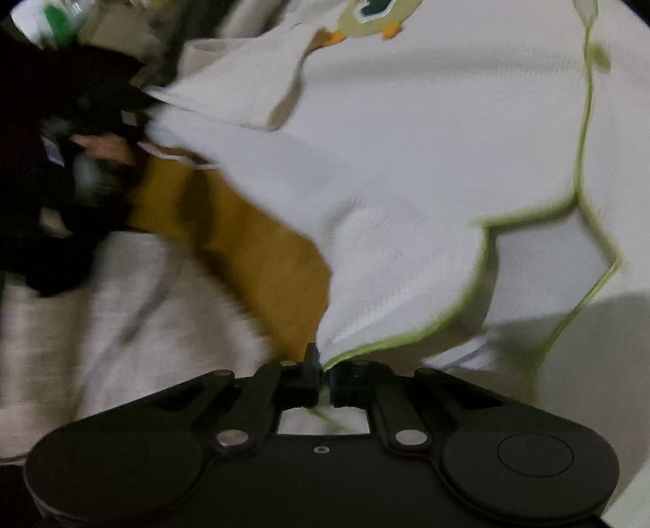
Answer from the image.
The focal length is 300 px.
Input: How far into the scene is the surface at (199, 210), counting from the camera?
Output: 34.6 cm.
